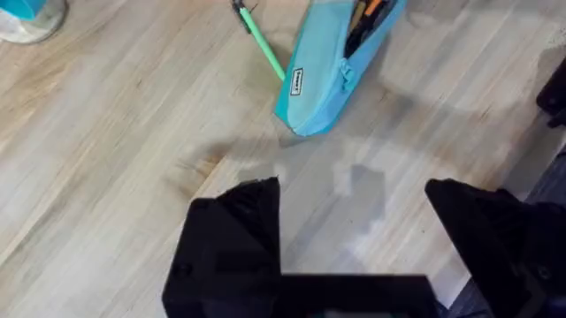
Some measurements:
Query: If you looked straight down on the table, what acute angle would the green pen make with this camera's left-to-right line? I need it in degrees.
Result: ~58 deg.
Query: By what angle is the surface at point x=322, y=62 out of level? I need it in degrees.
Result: ~55 deg.
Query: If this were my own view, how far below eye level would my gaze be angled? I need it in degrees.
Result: ~86 deg.
